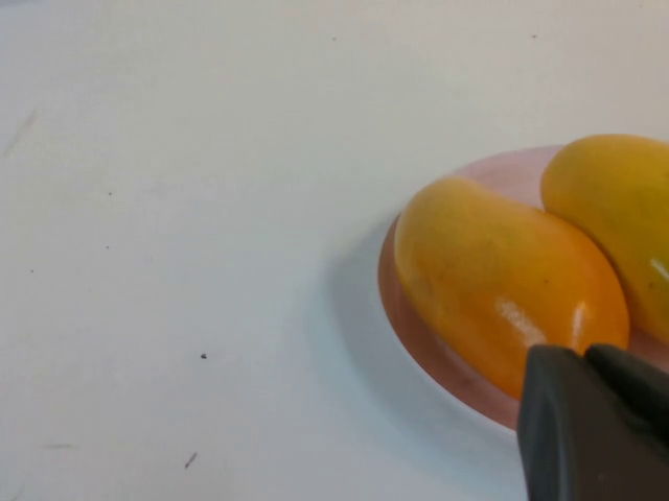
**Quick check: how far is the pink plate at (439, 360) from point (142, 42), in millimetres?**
Roughly 438 mm.

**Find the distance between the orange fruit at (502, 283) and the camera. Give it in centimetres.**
22.1 cm from the camera.

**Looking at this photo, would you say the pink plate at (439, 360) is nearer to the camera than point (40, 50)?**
Yes.

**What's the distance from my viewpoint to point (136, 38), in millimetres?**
Its depth is about 568 mm.

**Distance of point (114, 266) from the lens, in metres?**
0.340 m from the camera.

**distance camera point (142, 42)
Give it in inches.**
Looks like 22.1 in.

